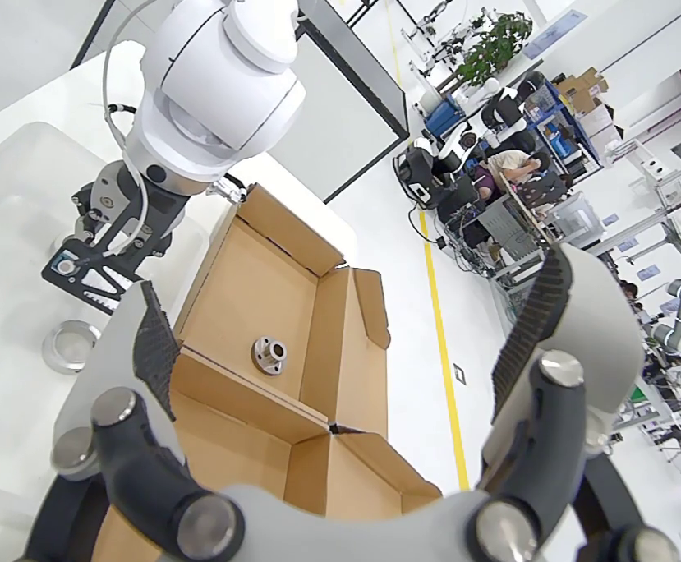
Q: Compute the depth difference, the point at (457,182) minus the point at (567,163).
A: -0.62 metres
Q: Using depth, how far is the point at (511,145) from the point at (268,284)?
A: 4.52 metres
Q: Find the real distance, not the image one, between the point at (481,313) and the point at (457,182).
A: 1.34 metres
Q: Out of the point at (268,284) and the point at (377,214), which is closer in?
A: The point at (268,284)
